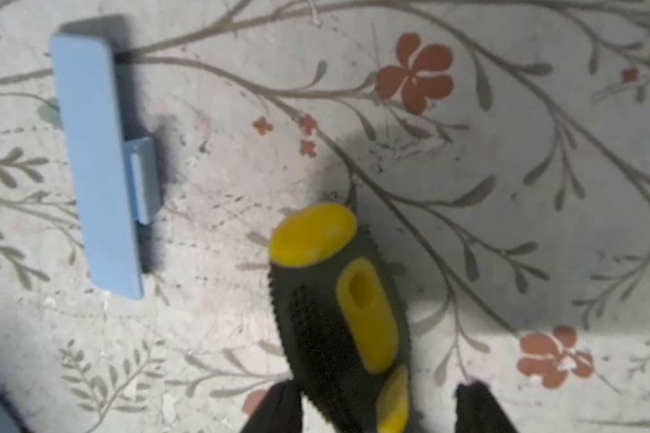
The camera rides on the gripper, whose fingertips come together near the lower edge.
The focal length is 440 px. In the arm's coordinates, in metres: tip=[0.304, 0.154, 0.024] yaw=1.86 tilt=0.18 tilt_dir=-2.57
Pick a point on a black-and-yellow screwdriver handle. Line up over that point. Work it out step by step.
Black-and-yellow screwdriver handle: pixel (339, 312)
Where the gripper would land: (386, 405)
Gap right in the picture ≈ -0.009 m
Gap up in the picture ≈ 0.022 m
Picture right, in the arm's axes = (cos(yaw), sin(yaw)) = (cos(1.86), sin(1.86)) = (-0.285, 0.958)
Picture up, in the arm's axes = (-sin(yaw), cos(yaw)) = (-0.958, -0.285)
Move = gap right × picture right + gap up × picture up = -0.009 × (-0.285, 0.958) + 0.022 × (-0.958, -0.285) = (-0.019, -0.015) m
Goal = tip + move = (0.304, 0.154) + (-0.019, -0.015) = (0.285, 0.139) m
Length of the move = √((-0.019)² + (-0.015)²) = 0.024 m
Lined up already (within 0.02 m)? 0.024 ≥ 0.02, so no
